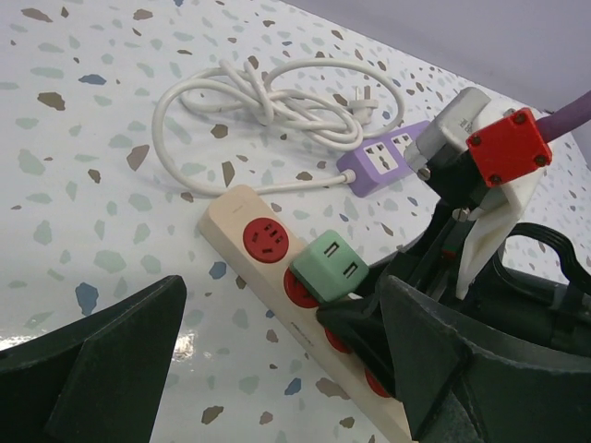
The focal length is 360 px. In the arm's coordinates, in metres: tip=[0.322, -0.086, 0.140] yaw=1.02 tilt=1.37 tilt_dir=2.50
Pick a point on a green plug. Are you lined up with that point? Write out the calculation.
Green plug: at (329, 268)
Where the gripper would land if lowered vertically: (208, 341)
Error right in the picture ~ 0.057 m
Error up in the picture ~ 0.039 m
Picture right, in the arm's axes = (cos(yaw), sin(yaw)) = (cos(1.02), sin(1.02)) = (0.523, 0.852)
Picture up, in the arm's axes = (-sin(yaw), cos(yaw)) = (-0.852, 0.523)
Move = error right * picture right + error up * picture up = 0.057 * (0.523, 0.852) + 0.039 * (-0.852, 0.523) = (-0.003, 0.069) m
New position = tip + move = (0.322, -0.086) + (-0.003, 0.069) = (0.319, -0.017) m
Distance to move = sqrt((-0.003)**2 + 0.069**2) = 0.069 m
Lined up (within 0.02 m)? 0.069 >= 0.02, so no
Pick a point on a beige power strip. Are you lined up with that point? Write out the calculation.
Beige power strip: at (224, 221)
Where the gripper would land if lowered vertically: (208, 341)
Error right in the picture ~ -0.005 m (measured in the arm's xy plane; from this camera angle, the point appears right of the landing spot)
Error up in the picture ~ 0.079 m
Picture right, in the arm's axes = (cos(yaw), sin(yaw)) = (cos(1.02), sin(1.02)) = (0.523, 0.852)
Picture up, in the arm's axes = (-sin(yaw), cos(yaw)) = (-0.852, 0.523)
Move = error right * picture right + error up * picture up = -0.005 * (0.523, 0.852) + 0.079 * (-0.852, 0.523) = (-0.070, 0.037) m
New position = tip + move = (0.322, -0.086) + (-0.070, 0.037) = (0.252, -0.049) m
Distance to move = sqrt((-0.070)**2 + 0.037**2) = 0.079 m
Lined up (within 0.02 m)? 0.079 >= 0.02, so no
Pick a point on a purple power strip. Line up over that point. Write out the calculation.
Purple power strip: at (379, 163)
Where the gripper would land if lowered vertically: (208, 341)
Error right in the picture ~ 0.145 m
Error up in the picture ~ 0.184 m
Picture right, in the arm's axes = (cos(yaw), sin(yaw)) = (cos(1.02), sin(1.02)) = (0.523, 0.852)
Picture up, in the arm's axes = (-sin(yaw), cos(yaw)) = (-0.852, 0.523)
Move = error right * picture right + error up * picture up = 0.145 * (0.523, 0.852) + 0.184 * (-0.852, 0.523) = (-0.081, 0.220) m
New position = tip + move = (0.322, -0.086) + (-0.081, 0.220) = (0.241, 0.134) m
Distance to move = sqrt((-0.081)**2 + 0.220**2) = 0.234 m
Lined up already (within 0.02 m)? 0.234 >= 0.02, so no
